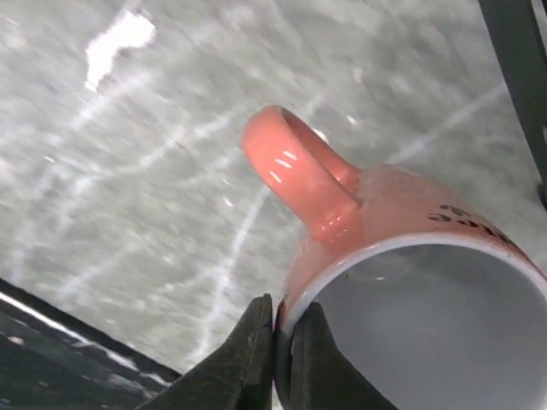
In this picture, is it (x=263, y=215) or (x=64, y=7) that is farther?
(x=263, y=215)

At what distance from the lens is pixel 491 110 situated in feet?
0.74

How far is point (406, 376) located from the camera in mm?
163

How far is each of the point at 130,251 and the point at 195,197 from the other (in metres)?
0.04

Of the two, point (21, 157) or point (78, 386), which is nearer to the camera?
point (21, 157)

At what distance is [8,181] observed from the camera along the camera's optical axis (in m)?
0.25

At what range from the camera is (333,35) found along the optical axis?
219 millimetres

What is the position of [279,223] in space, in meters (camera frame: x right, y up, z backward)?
(0.003, -0.008, -0.248)

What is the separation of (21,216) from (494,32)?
20.4 centimetres

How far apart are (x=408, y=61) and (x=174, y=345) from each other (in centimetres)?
16.5

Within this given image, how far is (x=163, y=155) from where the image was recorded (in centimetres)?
24.0

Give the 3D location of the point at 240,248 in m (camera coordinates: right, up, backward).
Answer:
(-0.014, -0.019, -0.253)

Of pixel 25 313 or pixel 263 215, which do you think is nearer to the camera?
pixel 263 215

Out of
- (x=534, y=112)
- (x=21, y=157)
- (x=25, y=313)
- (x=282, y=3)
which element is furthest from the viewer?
(x=25, y=313)

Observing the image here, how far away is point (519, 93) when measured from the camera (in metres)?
0.20

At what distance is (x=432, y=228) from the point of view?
0.11 metres

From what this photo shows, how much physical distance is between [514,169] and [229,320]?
0.14 m

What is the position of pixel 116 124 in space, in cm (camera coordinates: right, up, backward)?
(-6.2, 3.2, -23.7)

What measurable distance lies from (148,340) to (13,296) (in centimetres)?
6.4

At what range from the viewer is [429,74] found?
0.726 ft

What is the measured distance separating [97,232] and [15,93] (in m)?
0.06

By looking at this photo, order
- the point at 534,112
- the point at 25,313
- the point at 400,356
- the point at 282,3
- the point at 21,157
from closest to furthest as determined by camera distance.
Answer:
the point at 400,356
the point at 534,112
the point at 282,3
the point at 21,157
the point at 25,313

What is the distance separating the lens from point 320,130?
23.2 centimetres
